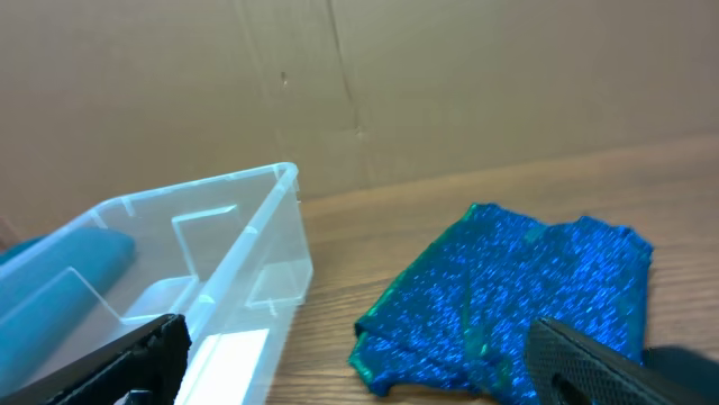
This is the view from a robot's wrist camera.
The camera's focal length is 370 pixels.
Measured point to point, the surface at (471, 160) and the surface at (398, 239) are 23 centimeters apart.
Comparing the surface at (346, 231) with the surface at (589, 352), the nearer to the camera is the surface at (589, 352).
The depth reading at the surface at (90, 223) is 44 centimeters.
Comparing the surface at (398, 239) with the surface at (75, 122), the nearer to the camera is the surface at (398, 239).
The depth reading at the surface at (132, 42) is 59 centimeters.
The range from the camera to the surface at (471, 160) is 61 centimeters.
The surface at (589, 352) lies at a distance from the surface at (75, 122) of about 84 centimeters.
